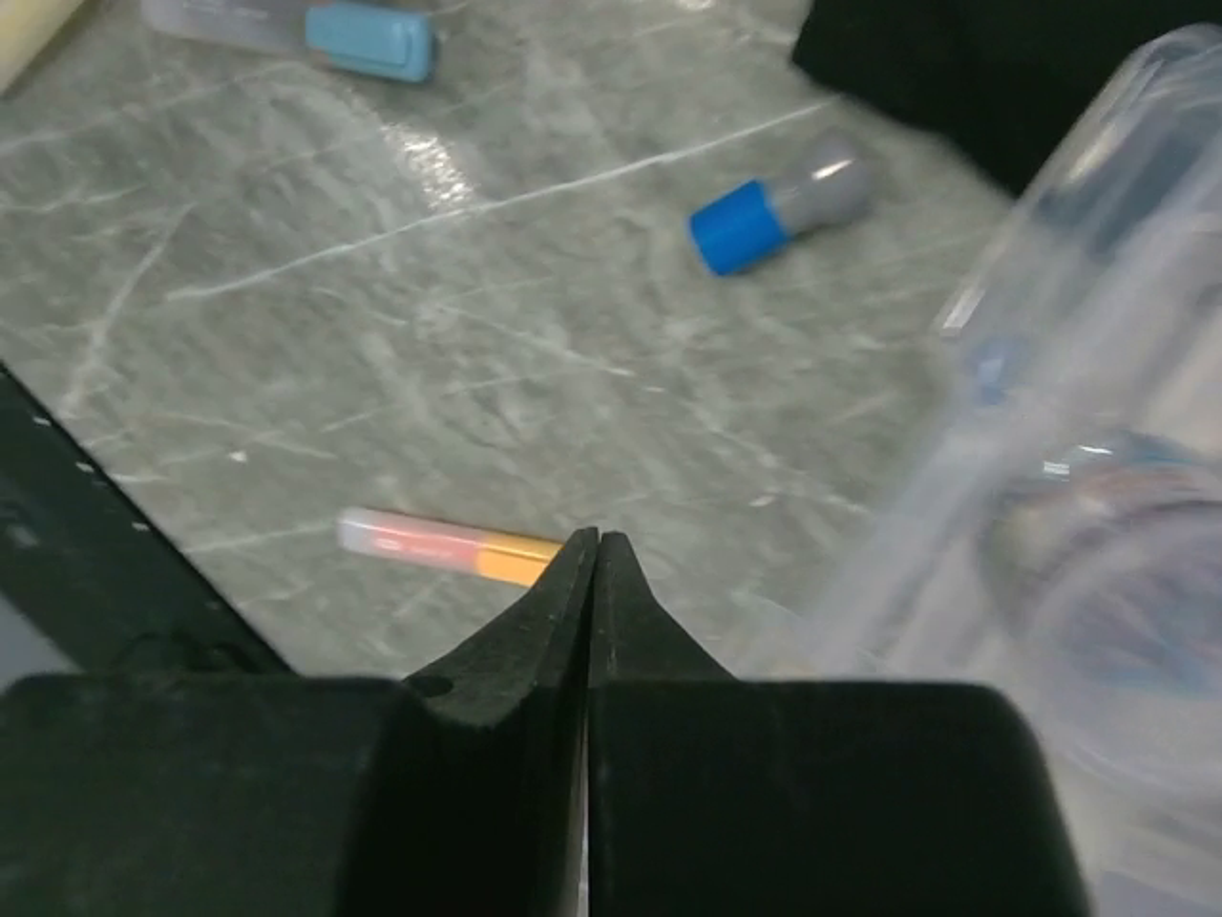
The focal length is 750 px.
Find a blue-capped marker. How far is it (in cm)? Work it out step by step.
Position in the image: (825, 190)
Edges: (701, 253), (863, 163)
Size in pixels = sqrt((863 - 701)^2 + (253 - 163)^2) = 185 px
True size ≈ 6.6 cm
Depth = focal length * true size / size in pixels = 750 * 6.6 / 185 = 26.8 cm
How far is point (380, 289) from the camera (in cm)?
33.8
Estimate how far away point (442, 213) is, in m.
0.321
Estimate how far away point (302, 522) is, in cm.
39.0
